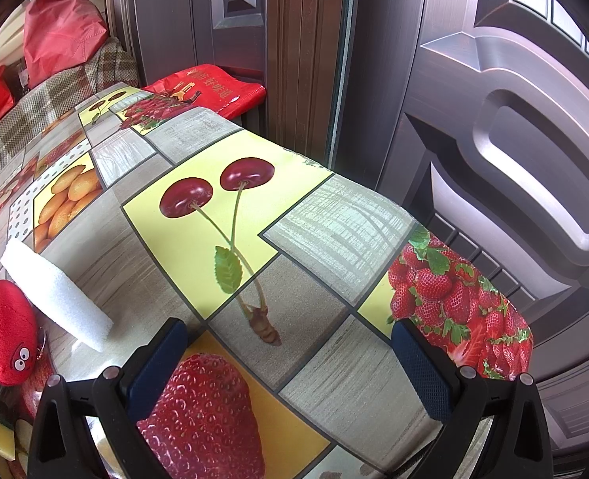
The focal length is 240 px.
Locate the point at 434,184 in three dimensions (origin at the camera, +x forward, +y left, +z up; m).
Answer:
(0.370, -0.245, 0.098)

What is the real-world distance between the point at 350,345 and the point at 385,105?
0.36 m

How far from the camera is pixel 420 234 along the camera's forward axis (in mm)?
139

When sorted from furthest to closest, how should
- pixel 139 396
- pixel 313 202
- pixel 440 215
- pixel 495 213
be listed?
1. pixel 440 215
2. pixel 495 213
3. pixel 313 202
4. pixel 139 396

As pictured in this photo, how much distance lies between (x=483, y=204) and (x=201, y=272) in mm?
420

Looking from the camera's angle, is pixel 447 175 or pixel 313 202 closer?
pixel 313 202

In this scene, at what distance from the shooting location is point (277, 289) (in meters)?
0.12

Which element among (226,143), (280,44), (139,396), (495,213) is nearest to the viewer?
(139,396)

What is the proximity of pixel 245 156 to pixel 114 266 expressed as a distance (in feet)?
0.41

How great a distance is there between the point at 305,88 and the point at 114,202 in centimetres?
26.0

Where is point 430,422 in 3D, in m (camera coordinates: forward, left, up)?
(0.079, -0.067, -0.087)

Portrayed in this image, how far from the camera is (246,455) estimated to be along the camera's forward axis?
72 millimetres

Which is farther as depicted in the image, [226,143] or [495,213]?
[495,213]

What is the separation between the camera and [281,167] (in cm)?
16.9

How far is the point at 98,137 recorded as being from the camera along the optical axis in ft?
0.73

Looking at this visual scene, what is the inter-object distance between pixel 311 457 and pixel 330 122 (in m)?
0.33

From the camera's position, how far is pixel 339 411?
0.09 meters

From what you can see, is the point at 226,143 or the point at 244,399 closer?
the point at 244,399

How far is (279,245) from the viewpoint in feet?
0.43

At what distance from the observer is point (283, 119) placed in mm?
337

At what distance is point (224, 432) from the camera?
7.7cm

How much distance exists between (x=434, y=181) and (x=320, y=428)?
41.1 centimetres

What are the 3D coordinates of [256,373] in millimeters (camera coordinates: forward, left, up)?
(94, 16, -58)
